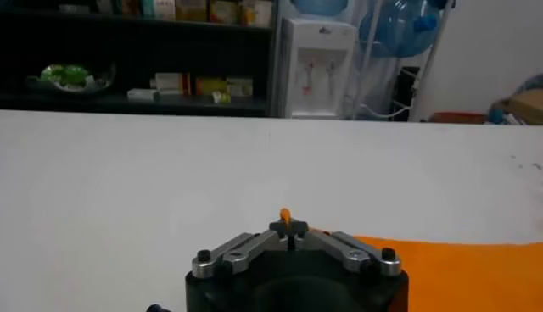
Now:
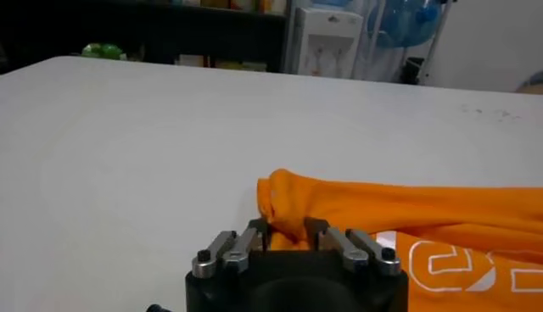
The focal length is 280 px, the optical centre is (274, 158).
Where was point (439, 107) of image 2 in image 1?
[487, 162]
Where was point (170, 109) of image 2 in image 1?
[114, 216]
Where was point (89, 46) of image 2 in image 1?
[49, 68]
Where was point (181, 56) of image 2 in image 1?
[157, 75]
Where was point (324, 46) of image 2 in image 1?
[315, 60]
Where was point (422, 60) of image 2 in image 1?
[418, 70]
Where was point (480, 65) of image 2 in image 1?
[475, 71]
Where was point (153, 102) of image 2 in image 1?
[91, 199]
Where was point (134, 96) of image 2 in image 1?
[63, 187]
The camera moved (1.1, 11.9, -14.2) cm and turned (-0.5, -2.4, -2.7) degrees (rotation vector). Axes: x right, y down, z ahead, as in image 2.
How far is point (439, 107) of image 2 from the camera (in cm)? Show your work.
Same point in image 1: (487, 162)
Lens distortion: small
Without the rotation = (487, 162) rotated by (0.5, 2.4, 2.7) degrees = (506, 170)
Disparity in x = 506 - 439 = 67 px
Pixels from centre = 506 - 274 = 232 px
Depth = (focal length * move right - pixels from centre * move ahead) / disparity = (280 * 1.1 - 232 * (-14.2)) / 67 = (308 - (-3294.4)) / 67 = 3602.4 / 67 = 53.8 cm
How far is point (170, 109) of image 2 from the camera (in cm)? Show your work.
Same point in image 1: (114, 216)
Lens distortion: small
Without the rotation = (114, 216) rotated by (0.5, 2.4, 2.7) degrees = (127, 205)
Disparity in y = 205 - 109 = 96 px
Pixels from centre = 205 - 158 = 47 px
Depth = (focal length * move down - pixels from centre * move ahead) / disparity = (280 * 11.9 - 47 * (-14.2)) / 96 = (3332 - (-667.4)) / 96 = 3999.4 / 96 = 41.7 cm
